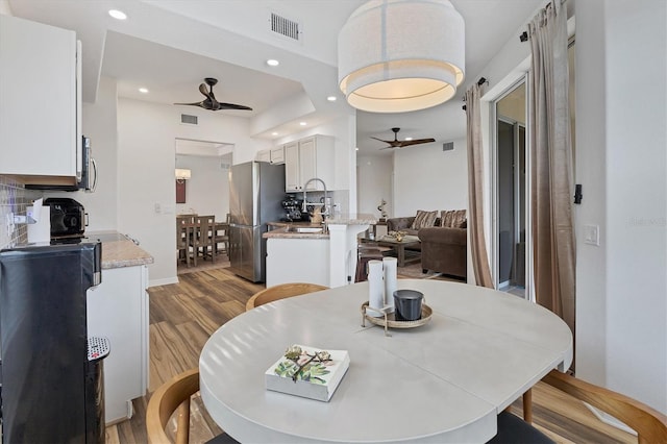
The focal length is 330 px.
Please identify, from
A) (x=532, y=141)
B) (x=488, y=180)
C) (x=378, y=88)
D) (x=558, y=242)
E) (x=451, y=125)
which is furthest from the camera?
(x=451, y=125)

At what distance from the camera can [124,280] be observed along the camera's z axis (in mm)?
1870

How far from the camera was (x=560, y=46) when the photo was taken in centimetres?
209

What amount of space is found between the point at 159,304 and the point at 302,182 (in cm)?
256

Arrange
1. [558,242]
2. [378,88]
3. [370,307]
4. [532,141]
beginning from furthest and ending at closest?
1. [532,141]
2. [558,242]
3. [378,88]
4. [370,307]

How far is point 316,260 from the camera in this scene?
3.56 meters

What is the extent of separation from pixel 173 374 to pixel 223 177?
747 cm

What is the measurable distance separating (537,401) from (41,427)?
249 centimetres

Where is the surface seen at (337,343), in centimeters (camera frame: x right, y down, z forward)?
(1, 39, 106)

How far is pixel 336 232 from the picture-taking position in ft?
11.1

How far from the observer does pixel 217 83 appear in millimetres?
4117

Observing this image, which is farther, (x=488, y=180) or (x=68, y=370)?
(x=488, y=180)

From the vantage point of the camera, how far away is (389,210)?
1020cm

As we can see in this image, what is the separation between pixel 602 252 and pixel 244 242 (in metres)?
4.39

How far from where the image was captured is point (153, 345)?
2.79 meters

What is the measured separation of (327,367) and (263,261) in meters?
4.20

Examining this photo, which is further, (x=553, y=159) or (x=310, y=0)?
(x=310, y=0)

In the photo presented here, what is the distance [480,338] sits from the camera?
1083 mm

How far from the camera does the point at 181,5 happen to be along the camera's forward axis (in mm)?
2365

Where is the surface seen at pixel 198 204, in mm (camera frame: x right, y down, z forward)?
(-3628, -462, 8766)

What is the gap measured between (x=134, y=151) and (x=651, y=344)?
5.60 meters

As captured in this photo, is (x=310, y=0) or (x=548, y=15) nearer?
(x=548, y=15)

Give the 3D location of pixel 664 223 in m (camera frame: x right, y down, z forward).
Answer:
(1.58, 0.01, 1.56)
